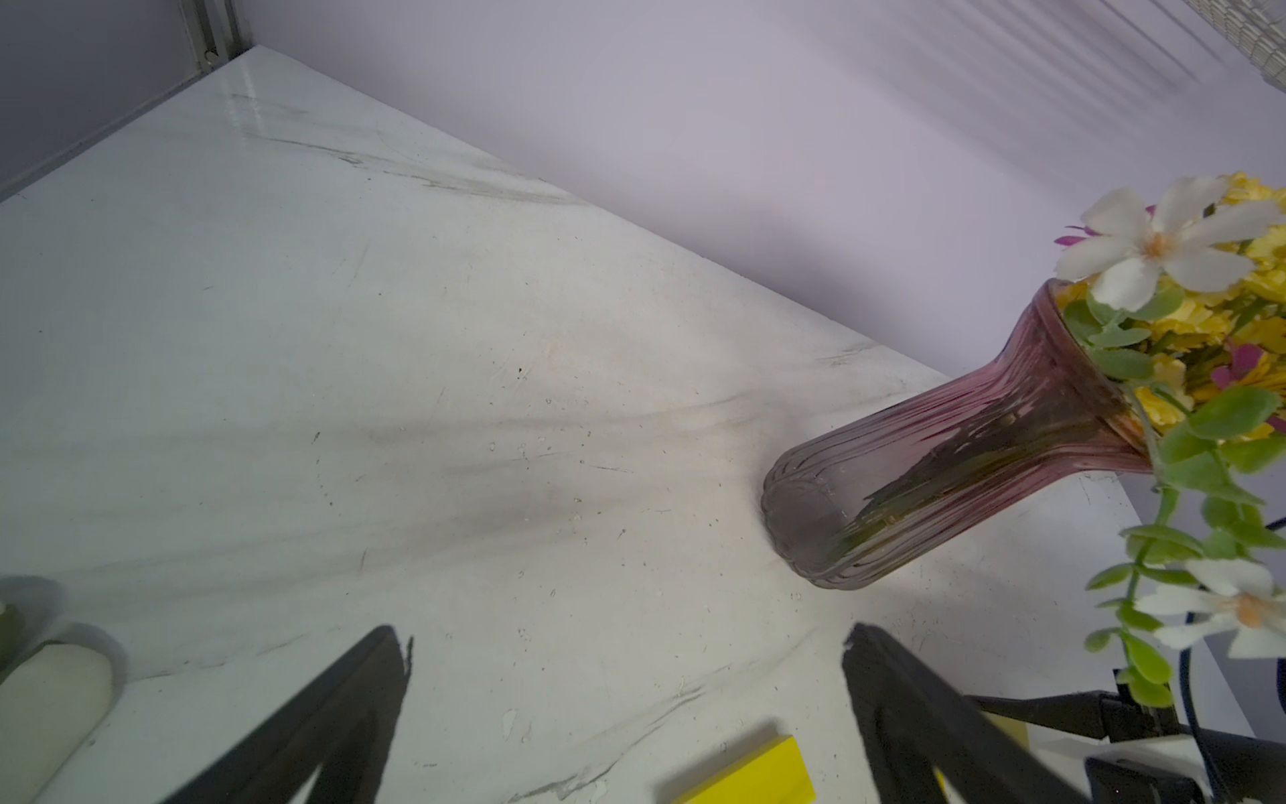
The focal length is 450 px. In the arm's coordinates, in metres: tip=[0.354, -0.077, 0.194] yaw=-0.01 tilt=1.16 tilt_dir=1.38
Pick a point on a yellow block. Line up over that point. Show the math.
Yellow block: at (770, 777)
Where the gripper would land: (494, 718)
Gap right in the image ≈ 0.159 m
Gap up in the image ≈ -0.023 m
Image right, in the arm's axes = (cos(yaw), sin(yaw)) = (cos(-0.01), sin(-0.01)) = (1.000, -0.010)
Image up, in the arm's axes = (-sin(yaw), cos(yaw)) = (0.010, 1.000)
Move = gap right × image right + gap up × image up = 0.159 × (1.000, -0.010) + (-0.023) × (0.010, 1.000) = (0.159, -0.025) m
Target = tip + move = (0.354, -0.077) + (0.159, -0.025) = (0.513, -0.102) m
Length of the move = √(0.159² + (-0.025)²) = 0.161 m
Lined up to begin with (within 0.02 m)? 0.161 ≥ 0.02, so no
